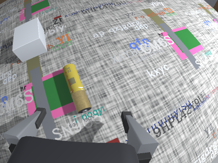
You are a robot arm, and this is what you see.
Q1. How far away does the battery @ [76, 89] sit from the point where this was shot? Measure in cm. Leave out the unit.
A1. 14.8

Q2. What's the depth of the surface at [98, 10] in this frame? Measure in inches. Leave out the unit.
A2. 9.5

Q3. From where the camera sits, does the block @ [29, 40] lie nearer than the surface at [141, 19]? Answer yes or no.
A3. Yes.

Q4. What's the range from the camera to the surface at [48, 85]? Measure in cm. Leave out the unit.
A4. 16.8

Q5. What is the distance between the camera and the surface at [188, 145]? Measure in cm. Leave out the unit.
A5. 13.9

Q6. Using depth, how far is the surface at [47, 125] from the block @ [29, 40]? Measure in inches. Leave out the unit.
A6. 5.1

